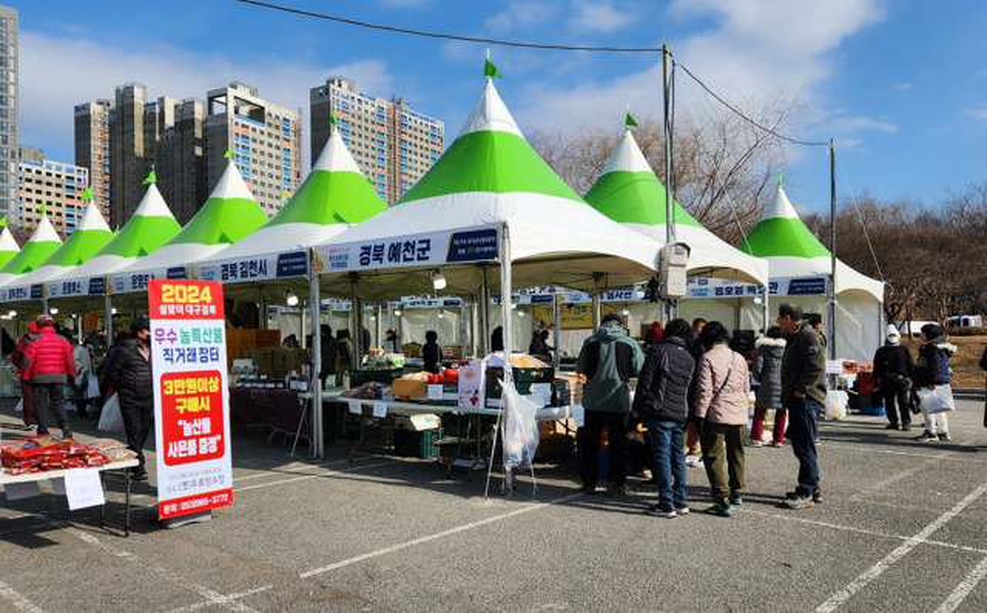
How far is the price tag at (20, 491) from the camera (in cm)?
485.9
